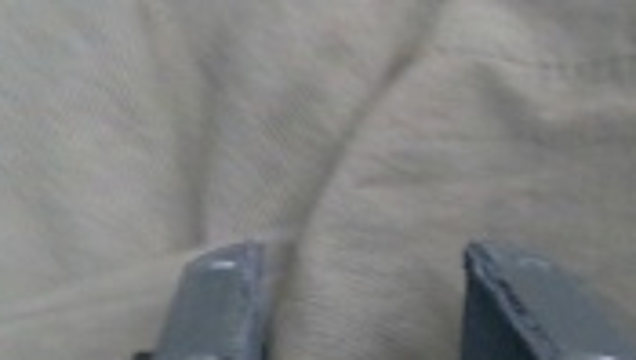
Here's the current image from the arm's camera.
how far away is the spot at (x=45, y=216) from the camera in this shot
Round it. approximately 13 cm
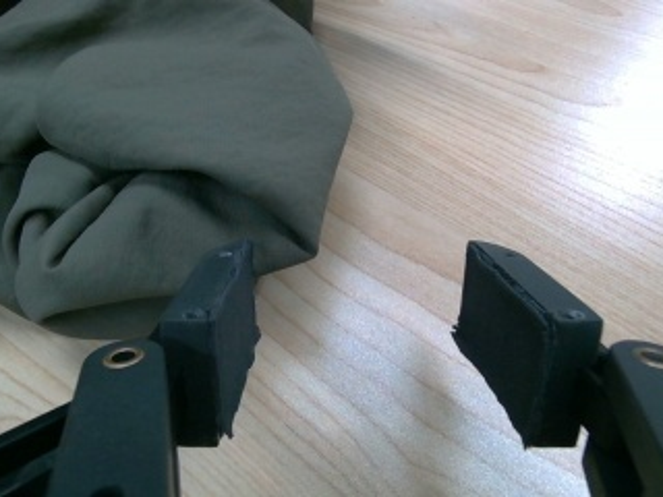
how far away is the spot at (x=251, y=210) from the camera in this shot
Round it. approximately 10 cm
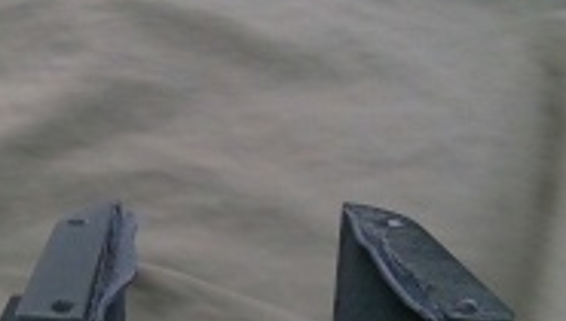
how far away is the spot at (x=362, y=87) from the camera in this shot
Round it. approximately 22 cm
